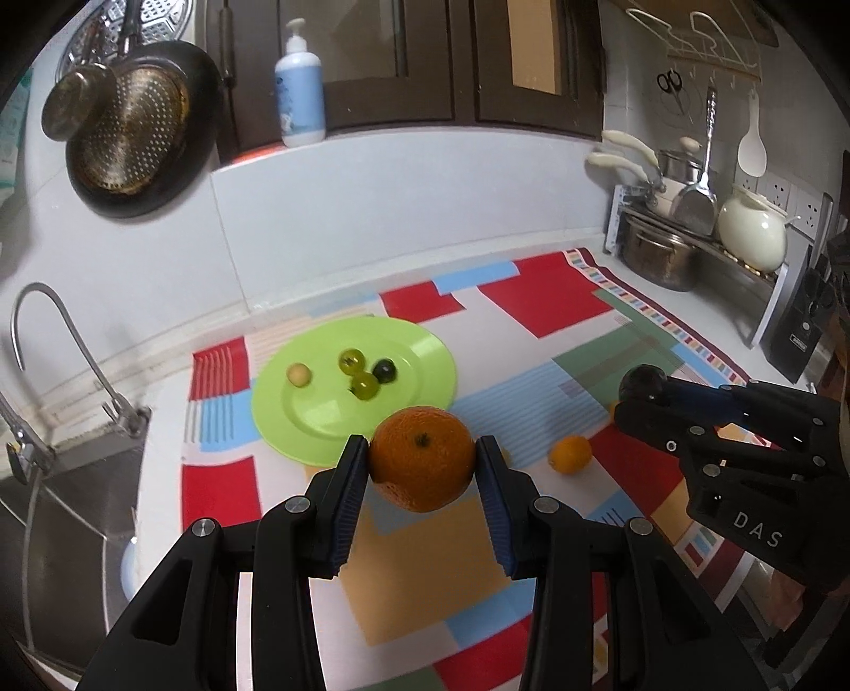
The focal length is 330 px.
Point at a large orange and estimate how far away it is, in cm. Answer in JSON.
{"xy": [420, 449], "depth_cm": 9.9}
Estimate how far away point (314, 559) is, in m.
0.061
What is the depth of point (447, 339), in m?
0.404
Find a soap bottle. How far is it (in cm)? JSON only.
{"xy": [299, 92], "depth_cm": 27.0}
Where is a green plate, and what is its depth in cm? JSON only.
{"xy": [308, 423], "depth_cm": 30.3}
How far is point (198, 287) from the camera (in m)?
0.356
